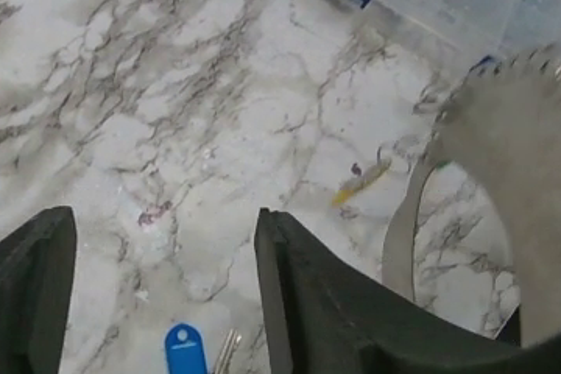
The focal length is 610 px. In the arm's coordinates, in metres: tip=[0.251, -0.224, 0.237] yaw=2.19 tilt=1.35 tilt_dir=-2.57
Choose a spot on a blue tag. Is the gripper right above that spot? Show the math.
Blue tag: at (183, 342)
Going straight down, the gripper lands at: (100, 356)
Error right in the picture: about 0.046 m
Error up in the picture: about 0.009 m
Picture right, in the arm's axes = (cos(yaw), sin(yaw)) = (cos(2.19), sin(2.19)) = (-0.580, 0.814)
Picture up, in the arm's axes = (-sin(yaw), cos(yaw)) = (-0.814, -0.580)
Move = error right * picture right + error up * picture up = 0.046 * (-0.580, 0.814) + 0.009 * (-0.814, -0.580) = (-0.034, 0.032) m
New position = tip + move = (0.251, -0.224) + (-0.034, 0.032) = (0.217, -0.192) m
Length of the move = sqrt((-0.034)^2 + 0.032^2) = 0.047 m
Lined up (within 0.02 m)? 0.047 >= 0.02, so no
